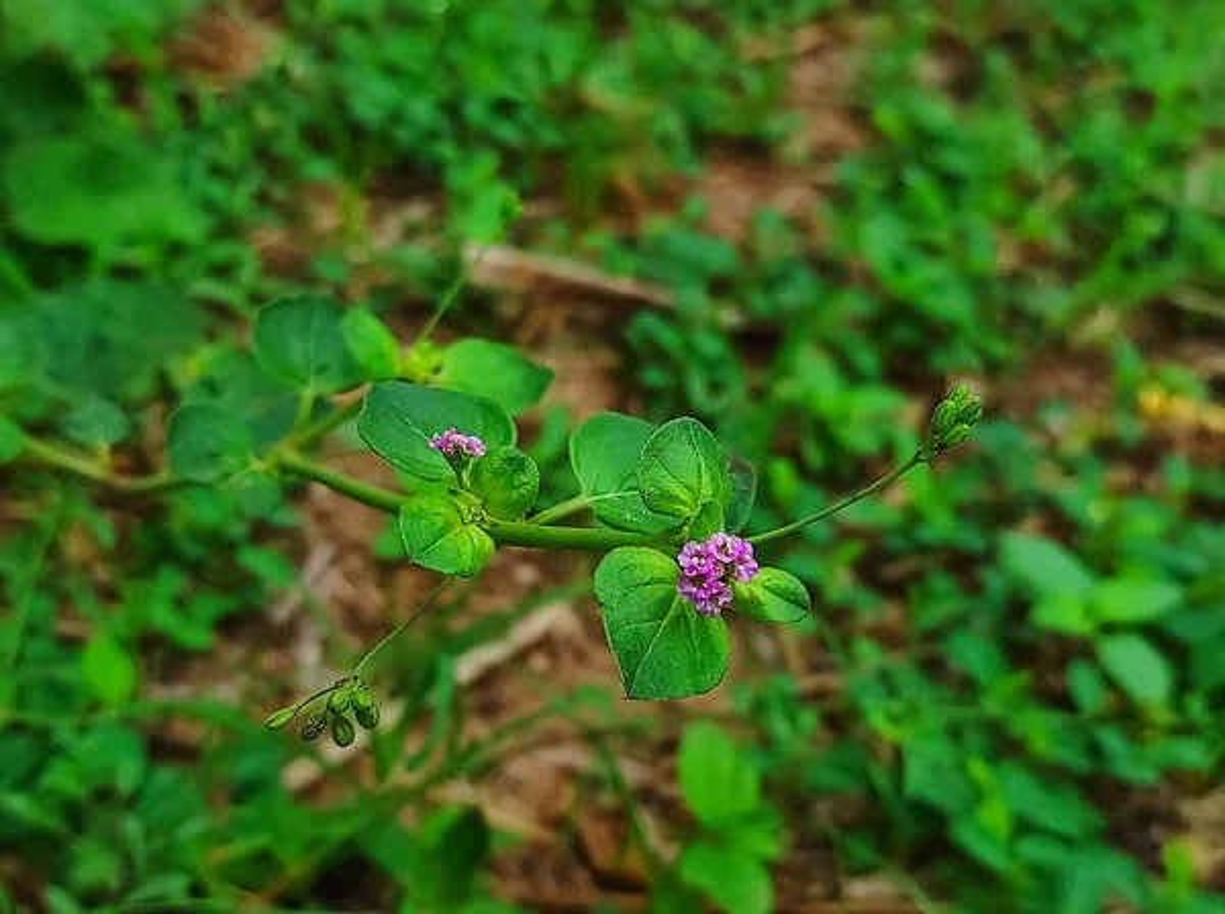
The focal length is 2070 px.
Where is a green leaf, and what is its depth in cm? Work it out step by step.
Position in the image: (425, 419)
Edge pixels: (358, 423), (513, 427)
Size in the image = √((513 - 358)² + (427 - 423)²) = 155 px
Physical size ≈ 2.2 cm
Depth = focal length × physical size / size in the image = 2070 × 2.2 / 155 = 29.4 cm
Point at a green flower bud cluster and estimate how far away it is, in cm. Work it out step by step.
Position in the image: (333, 715)
Edge pixels: (268, 727), (376, 704)
Size in the image = √((376 - 268)² + (727 - 704)²) = 110 px
Physical size ≈ 1.4 cm
Depth = focal length × physical size / size in the image = 2070 × 1.4 / 110 = 26.3 cm
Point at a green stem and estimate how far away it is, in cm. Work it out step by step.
Position in the image: (497, 529)
Edge pixels: (276, 464), (668, 541)
Size in the image = √((668 - 276)² + (541 - 464)²) = 399 px
Physical size ≈ 5.6 cm
Depth = focal length × physical size / size in the image = 2070 × 5.6 / 399 = 29.1 cm
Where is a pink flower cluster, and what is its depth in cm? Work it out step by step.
Position in the image: (713, 570)
Edge pixels: (689, 600), (744, 539)
Size in the image = √((744 - 689)² + (600 - 539)²) = 82 px
Physical size ≈ 1.1 cm
Depth = focal length × physical size / size in the image = 2070 × 1.1 / 82 = 27.8 cm
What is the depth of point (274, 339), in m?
0.35
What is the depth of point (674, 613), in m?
0.28
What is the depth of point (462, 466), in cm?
28.9
